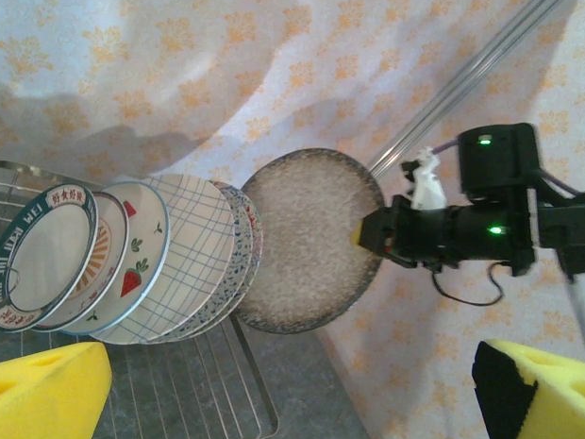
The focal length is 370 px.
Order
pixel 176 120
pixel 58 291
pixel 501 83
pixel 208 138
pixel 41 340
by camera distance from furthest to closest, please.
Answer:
pixel 501 83 → pixel 208 138 → pixel 176 120 → pixel 41 340 → pixel 58 291

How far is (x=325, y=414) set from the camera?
2.296 ft

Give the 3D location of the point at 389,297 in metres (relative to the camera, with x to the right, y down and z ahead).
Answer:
(0.220, 0.178, 0.847)

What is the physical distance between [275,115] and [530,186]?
1.525ft

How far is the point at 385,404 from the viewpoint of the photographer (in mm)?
802

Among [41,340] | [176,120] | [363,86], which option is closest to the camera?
[41,340]

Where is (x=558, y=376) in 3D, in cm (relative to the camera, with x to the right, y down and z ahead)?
(5.0, 3.0, 7.0)

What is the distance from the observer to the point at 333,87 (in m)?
0.701

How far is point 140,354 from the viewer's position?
0.527 meters

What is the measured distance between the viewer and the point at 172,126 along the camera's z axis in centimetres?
61.3

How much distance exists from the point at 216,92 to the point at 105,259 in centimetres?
32.5

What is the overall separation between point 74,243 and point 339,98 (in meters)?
0.531

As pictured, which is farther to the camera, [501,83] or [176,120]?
[501,83]

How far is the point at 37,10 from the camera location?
42.7cm

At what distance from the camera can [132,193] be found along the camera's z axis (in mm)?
500

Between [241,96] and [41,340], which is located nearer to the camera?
[41,340]

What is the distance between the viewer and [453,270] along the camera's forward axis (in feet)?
2.529

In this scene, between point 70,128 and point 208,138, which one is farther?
point 208,138

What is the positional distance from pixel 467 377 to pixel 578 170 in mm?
431

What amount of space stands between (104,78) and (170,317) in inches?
13.51

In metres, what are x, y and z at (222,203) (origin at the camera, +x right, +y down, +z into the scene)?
(-0.097, -0.022, 0.508)

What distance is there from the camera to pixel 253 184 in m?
0.585

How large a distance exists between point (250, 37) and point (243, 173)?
27.4 centimetres
